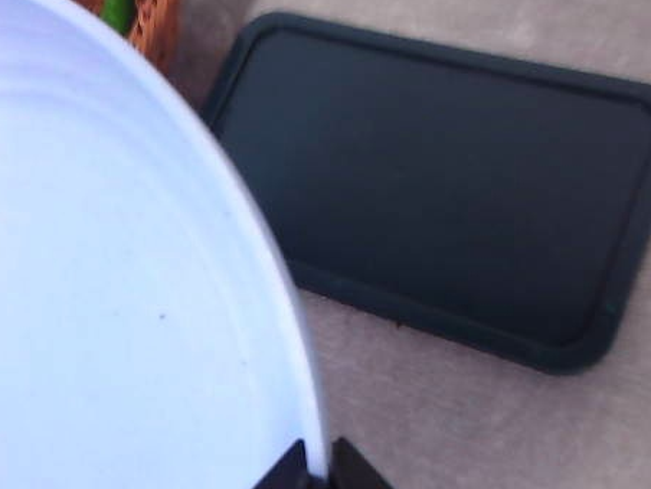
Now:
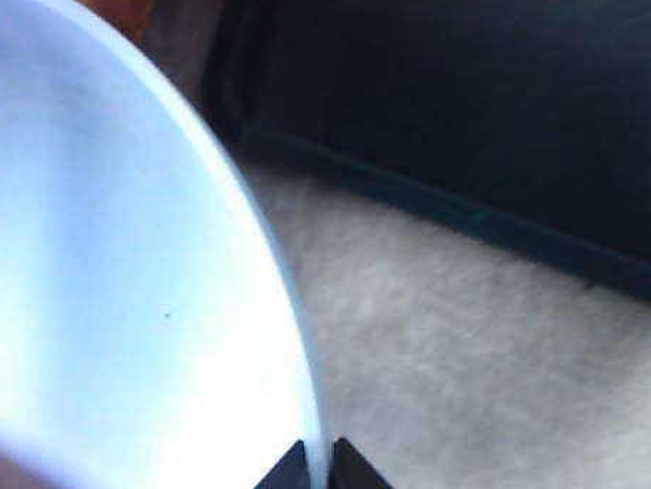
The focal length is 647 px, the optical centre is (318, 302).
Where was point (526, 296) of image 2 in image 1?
[365, 331]
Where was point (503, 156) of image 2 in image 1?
[353, 251]
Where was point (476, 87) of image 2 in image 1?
[338, 213]
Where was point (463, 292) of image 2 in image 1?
[328, 329]
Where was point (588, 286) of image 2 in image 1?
[400, 324]
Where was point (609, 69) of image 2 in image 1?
[410, 210]
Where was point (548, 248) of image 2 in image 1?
[378, 302]
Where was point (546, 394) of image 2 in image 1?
[377, 389]
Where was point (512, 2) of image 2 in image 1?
[359, 171]
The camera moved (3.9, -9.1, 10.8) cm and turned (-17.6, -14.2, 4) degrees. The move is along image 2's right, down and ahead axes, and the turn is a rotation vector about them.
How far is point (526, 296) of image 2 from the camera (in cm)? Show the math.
Match in image 1: (365, 331)
Lens distortion: small
Corrected for the turn = (365, 331) rotated by (17.6, 14.2, -4) degrees = (533, 114)
Shift in y = 114 − 296 = -182 px
Pixels from centre = 114 − 302 = -188 px
Depth = (focal length × move down − pixels from centre × move ahead) / shift = (647 × (-9.1) − (-188) × 10.8) / (-182) = (-5887.7 − (-2030.4)) / (-182) = -3857.3 / (-182) = 21.2 cm
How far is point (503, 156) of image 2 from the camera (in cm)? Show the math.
Match in image 1: (353, 251)
Lens distortion: small
Corrected for the turn = (353, 251) rotated by (17.6, 14.2, -4) degrees = (518, 22)
Shift in y = 22 − 156 = -134 px
Pixels from centre = 22 − 302 = -280 px
Depth = (focal length × move down − pixels from centre × move ahead) / shift = (647 × (-9.1) − (-280) × 10.8) / (-134) = (-5887.7 − (-3024)) / (-134) = -2863.7 / (-134) = 21.4 cm
